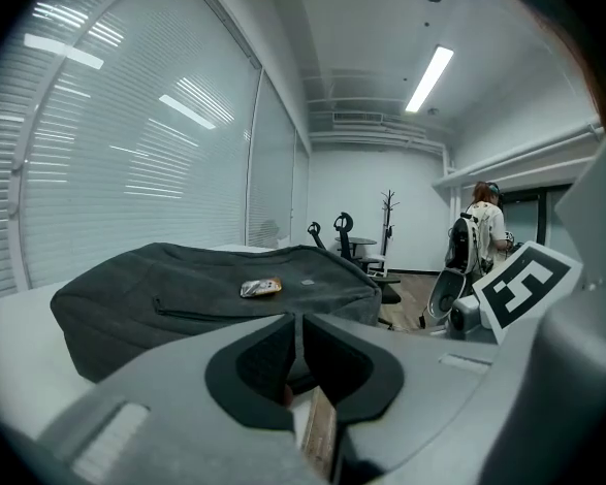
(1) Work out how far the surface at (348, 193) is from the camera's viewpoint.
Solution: 3.06 m.
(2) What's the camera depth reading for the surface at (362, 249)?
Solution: 3.12 m.
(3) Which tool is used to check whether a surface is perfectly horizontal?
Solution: A spirit level
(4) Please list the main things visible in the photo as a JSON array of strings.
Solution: ["dark grey fabric bag", "small shiny packet", "gripper", "black-and-white marker", "person", "chairs", "coat stand", "round table", "window blinds", "ceiling light", "pipes"]
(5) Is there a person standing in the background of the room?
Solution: Yes, a person is standing on the right side of the background.
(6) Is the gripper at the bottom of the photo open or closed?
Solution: The gripper appears to be nearly closed, with only a narrow gap between its fingers.
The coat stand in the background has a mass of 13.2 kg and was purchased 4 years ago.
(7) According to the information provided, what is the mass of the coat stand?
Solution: The coat stand has a mass of 13.2 kg.
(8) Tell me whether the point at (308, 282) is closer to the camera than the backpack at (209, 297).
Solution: No.
